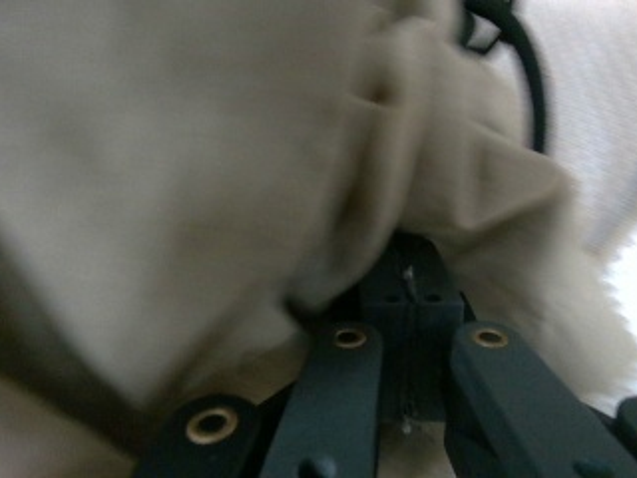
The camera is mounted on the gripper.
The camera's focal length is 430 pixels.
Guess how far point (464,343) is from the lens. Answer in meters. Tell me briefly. Relative to the camera, point (464,343) sits at a depth of 0.069m.
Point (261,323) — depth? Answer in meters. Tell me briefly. Point (261,323) sits 0.081m from the camera.
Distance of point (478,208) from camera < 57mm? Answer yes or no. no
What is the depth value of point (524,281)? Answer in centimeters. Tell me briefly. The range from the camera to point (524,281) is 9.1cm.
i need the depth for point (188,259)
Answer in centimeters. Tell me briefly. Point (188,259) is at a depth of 7.5cm.
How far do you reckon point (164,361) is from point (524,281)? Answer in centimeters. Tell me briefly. Straight-line distance, point (164,361) to point (524,281): 7.4cm.
